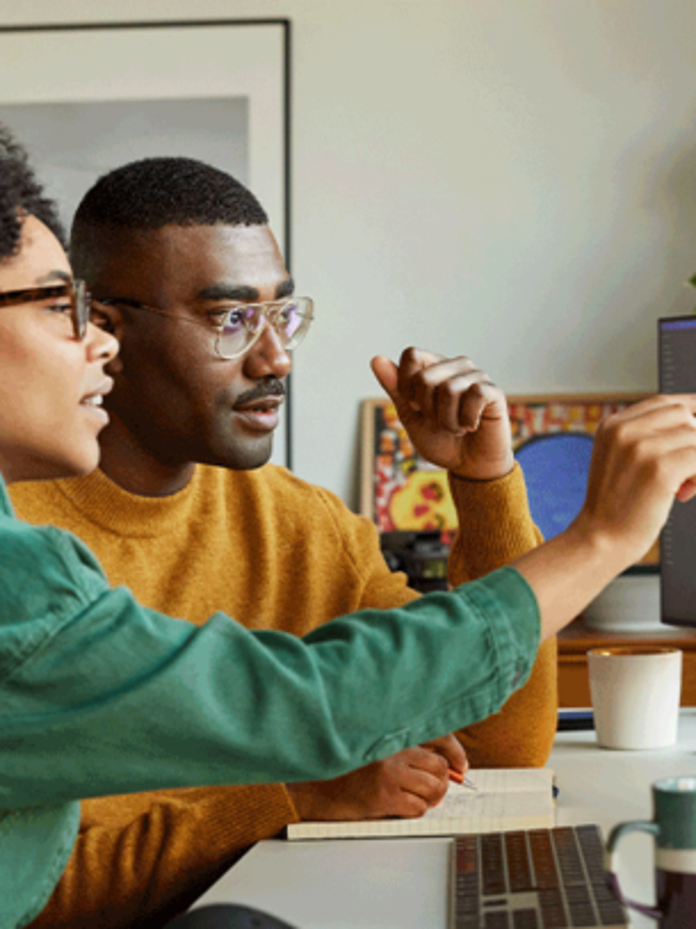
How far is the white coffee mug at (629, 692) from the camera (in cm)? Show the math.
Edges: (635, 647), (635, 750)
Physical size ≈ 10.7 cm
Size in the image = 750 - 647 = 103 px
Focal length ≈ 1510 px
Distance = focal length × physical size / size in the image = 1510 × 10.7 / 103 = 156.9 cm
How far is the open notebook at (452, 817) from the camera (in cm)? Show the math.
Edges: (288, 825), (554, 801)
Physical size ≈ 21.3 cm
Size in the image = √((554 - 288)² + (825 - 801)²) = 267 px
Distance = focal length × physical size / size in the image = 1510 × 21.3 / 267 = 120.5 cm
